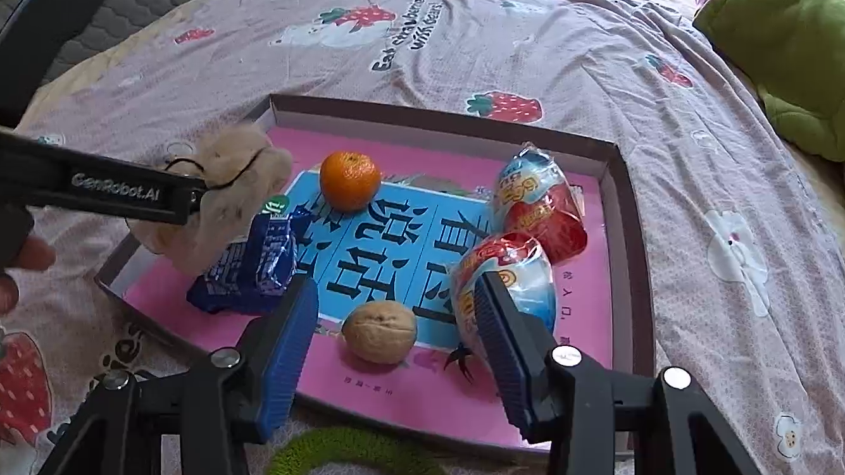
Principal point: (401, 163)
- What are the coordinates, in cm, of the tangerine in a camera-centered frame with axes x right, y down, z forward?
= [-3.0, -0.3, 24.6]
